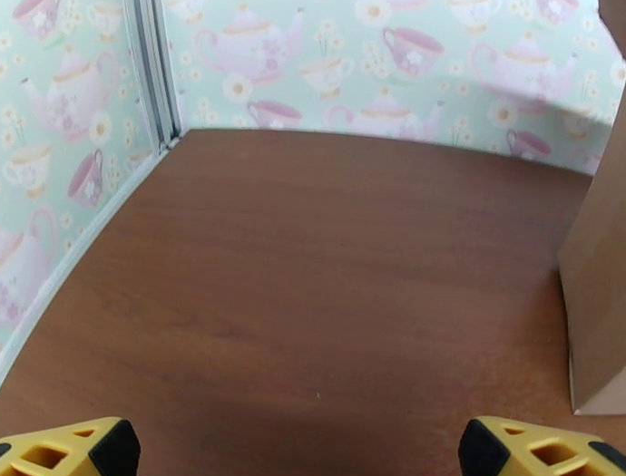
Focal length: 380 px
* **distance camera to the spot at pixel <131, 265>:** 0.262 m
* **the spot at pixel <515, 151> camera range:** 0.420 m
* **nearer item, the spot at pixel <357, 34> vs the spot at pixel <217, 356>:** The spot at pixel <217, 356>
* **the spot at pixel <104, 312> observed depth:** 0.228 m
* **the spot at pixel <281, 436> camera depth:** 0.170 m
* **the spot at pixel <531, 303> camera range:** 0.228 m
